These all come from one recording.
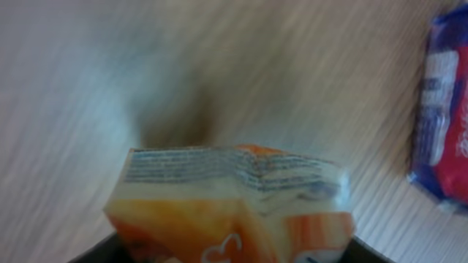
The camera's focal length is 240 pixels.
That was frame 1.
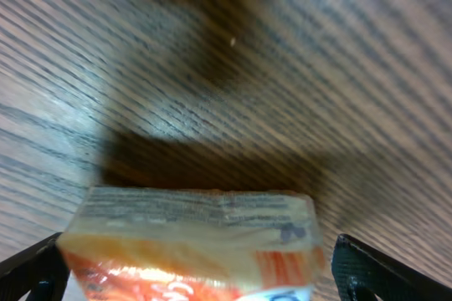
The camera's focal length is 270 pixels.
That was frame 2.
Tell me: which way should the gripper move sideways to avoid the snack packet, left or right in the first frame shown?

left

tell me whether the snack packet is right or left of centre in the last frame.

left

